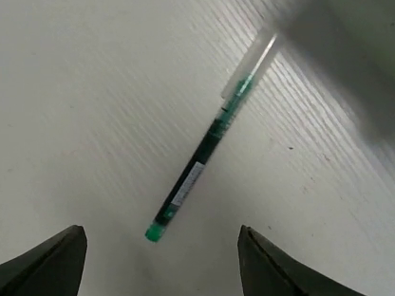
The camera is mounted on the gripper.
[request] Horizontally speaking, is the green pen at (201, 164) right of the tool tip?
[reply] Yes.
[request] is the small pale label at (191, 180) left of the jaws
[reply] No.
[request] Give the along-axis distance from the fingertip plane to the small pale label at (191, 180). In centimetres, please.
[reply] 6.7
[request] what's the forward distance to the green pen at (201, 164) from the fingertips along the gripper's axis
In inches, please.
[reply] 2.8
